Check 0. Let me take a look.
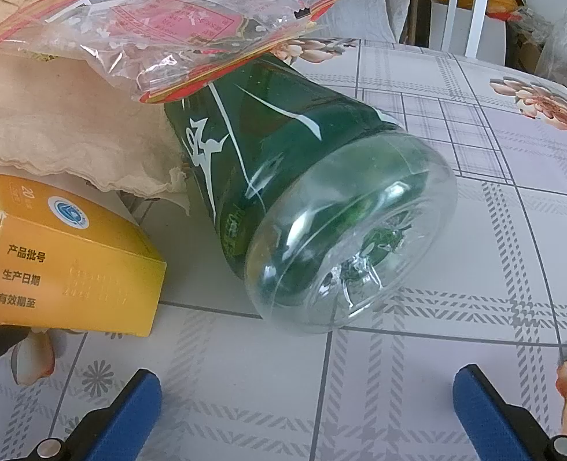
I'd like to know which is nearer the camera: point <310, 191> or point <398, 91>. Point <310, 191>.
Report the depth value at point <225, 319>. Approx. 5.0 inches.
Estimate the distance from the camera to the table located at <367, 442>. Approx. 3.6 inches.
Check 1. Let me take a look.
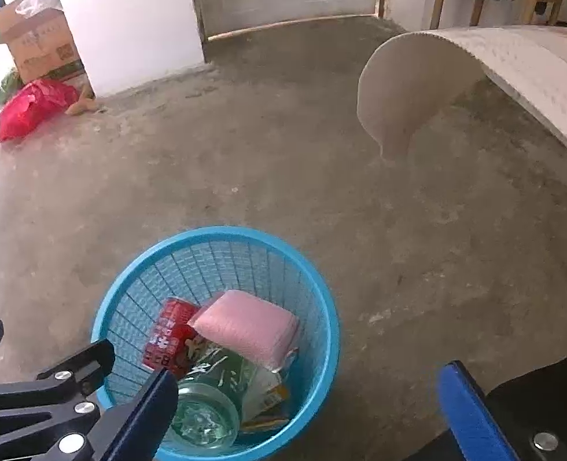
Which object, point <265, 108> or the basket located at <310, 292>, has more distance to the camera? Point <265, 108>.
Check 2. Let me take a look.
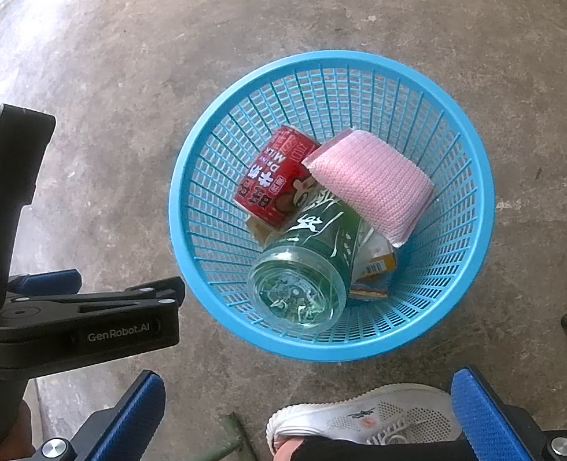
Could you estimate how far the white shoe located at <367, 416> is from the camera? Approx. 14.1 inches.
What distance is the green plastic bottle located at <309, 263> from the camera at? Approx. 9.0 inches.
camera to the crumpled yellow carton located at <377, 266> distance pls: Approx. 13.1 inches.
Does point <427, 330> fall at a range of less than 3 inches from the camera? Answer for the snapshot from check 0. No.
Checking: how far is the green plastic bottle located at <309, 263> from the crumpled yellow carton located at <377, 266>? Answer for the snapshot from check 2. Approx. 5.0 inches.
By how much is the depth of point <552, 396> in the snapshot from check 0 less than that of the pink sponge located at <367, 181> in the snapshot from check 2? 7.7 inches.
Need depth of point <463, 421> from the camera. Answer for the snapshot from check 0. Approx. 3.3 inches.
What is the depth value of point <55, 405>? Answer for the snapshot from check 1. Approx. 3.4 inches.
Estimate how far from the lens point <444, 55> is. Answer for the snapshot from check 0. Approx. 11.8 inches.
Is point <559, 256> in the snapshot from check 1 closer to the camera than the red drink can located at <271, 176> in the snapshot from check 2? No.
